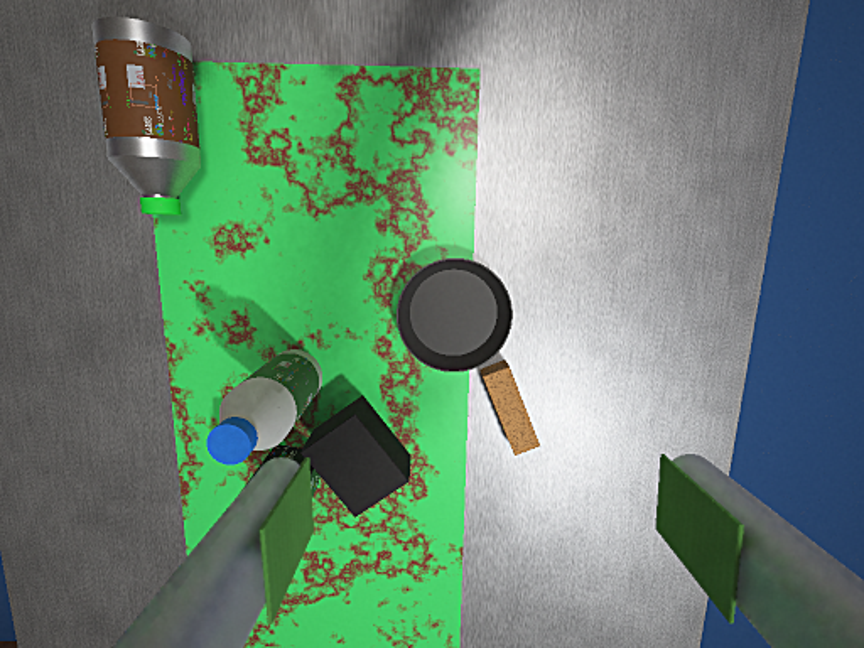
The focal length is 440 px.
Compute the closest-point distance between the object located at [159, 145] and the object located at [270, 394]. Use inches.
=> 6.0
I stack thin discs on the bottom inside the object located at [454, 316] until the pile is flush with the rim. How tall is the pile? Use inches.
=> 0.7
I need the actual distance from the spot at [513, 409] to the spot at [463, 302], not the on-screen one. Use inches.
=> 4.6
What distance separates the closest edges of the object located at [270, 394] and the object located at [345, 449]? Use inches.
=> 1.1
